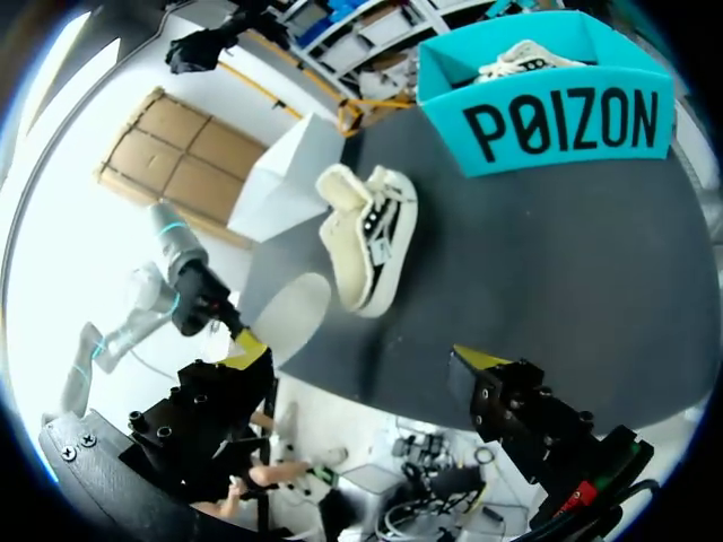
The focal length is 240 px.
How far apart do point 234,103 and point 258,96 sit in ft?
0.89

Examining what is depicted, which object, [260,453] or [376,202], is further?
[260,453]

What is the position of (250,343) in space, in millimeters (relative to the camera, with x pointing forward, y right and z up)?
(287, -149, -104)

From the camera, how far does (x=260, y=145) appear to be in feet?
5.13

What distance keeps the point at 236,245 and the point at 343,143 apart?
1167 mm

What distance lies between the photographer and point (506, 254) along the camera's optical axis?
0.27 metres

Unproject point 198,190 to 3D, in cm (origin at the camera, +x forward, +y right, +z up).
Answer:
(122.1, -104.1, 49.0)

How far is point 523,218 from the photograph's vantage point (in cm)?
26.0

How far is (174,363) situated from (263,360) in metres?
1.67

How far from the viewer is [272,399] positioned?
158.4 cm

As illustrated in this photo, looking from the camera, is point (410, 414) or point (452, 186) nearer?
point (410, 414)

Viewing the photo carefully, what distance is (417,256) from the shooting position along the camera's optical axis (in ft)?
1.18

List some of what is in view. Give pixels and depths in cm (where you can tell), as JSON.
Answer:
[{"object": "table", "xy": [362, 356], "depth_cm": 35.9}, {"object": "teal shoebox", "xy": [559, 119]}]

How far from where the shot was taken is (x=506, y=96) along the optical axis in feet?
0.59

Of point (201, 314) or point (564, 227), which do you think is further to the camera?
point (201, 314)

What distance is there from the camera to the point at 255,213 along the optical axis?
2.038ft

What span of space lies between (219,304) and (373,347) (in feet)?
0.80

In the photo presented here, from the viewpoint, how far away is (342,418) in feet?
3.83
